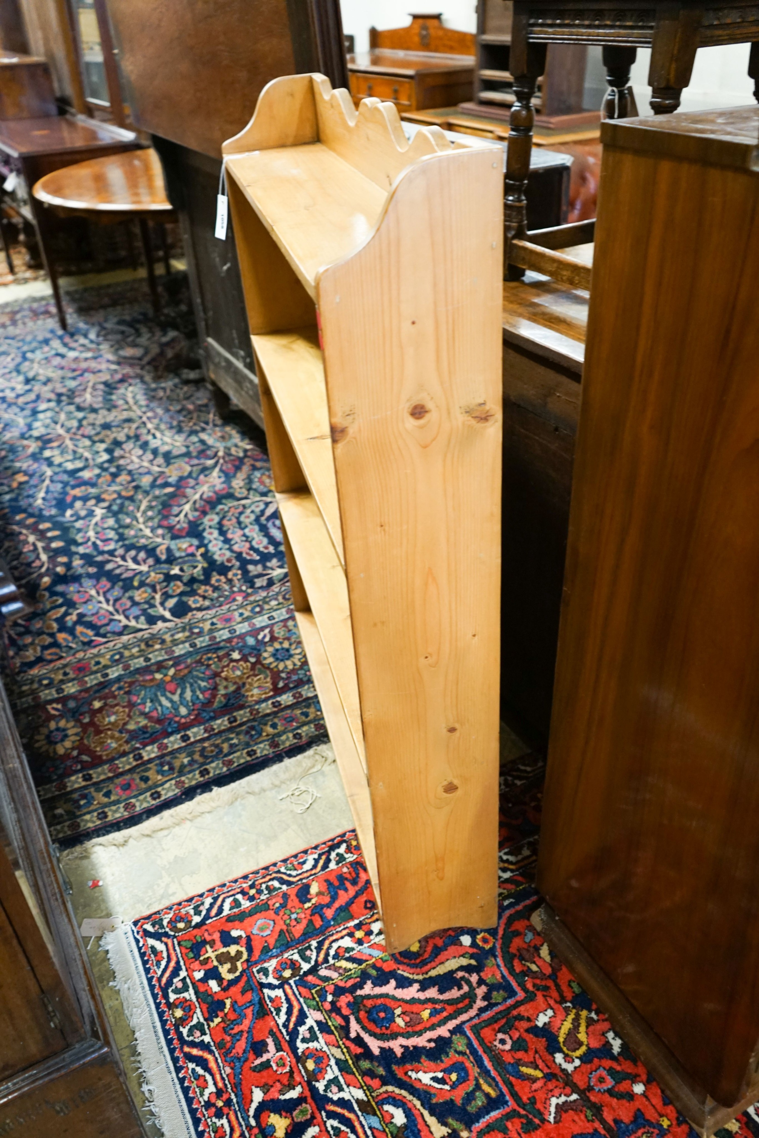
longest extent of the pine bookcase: 117 cm
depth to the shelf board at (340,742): 204 cm
